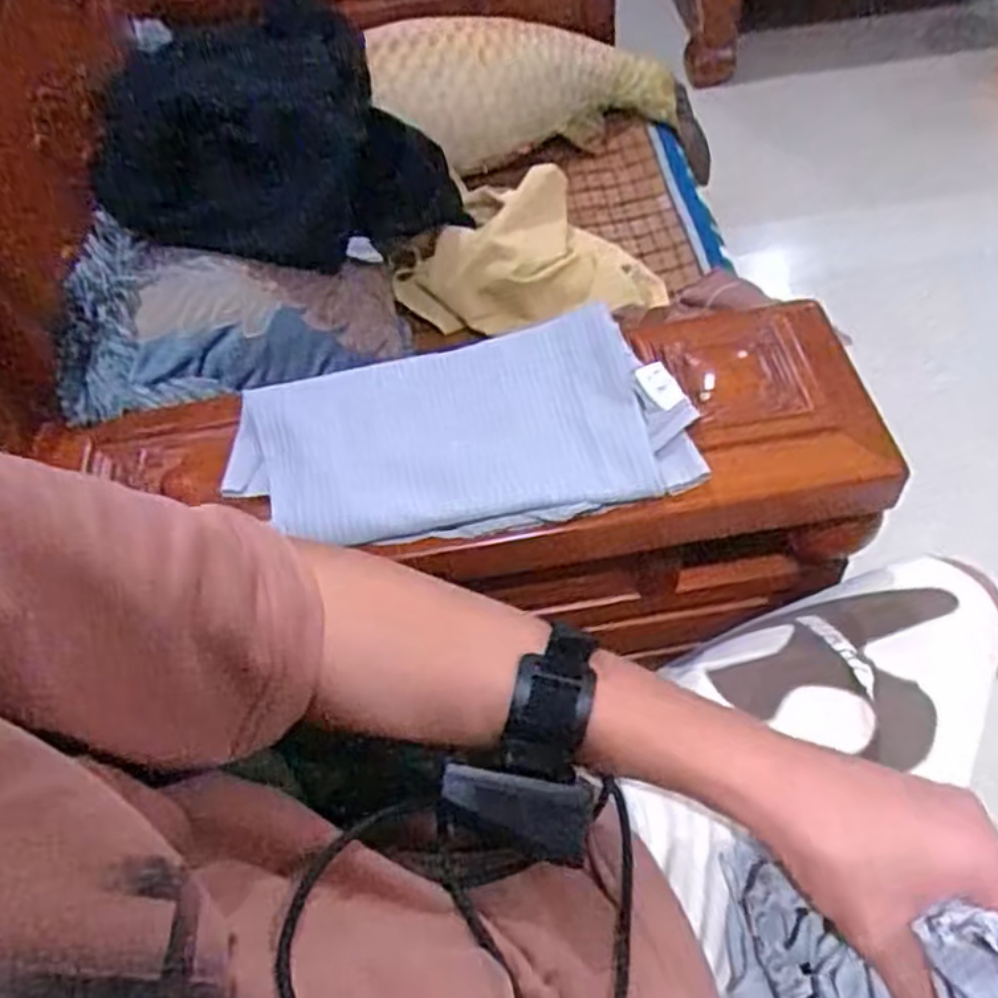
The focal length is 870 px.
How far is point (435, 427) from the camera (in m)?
0.547
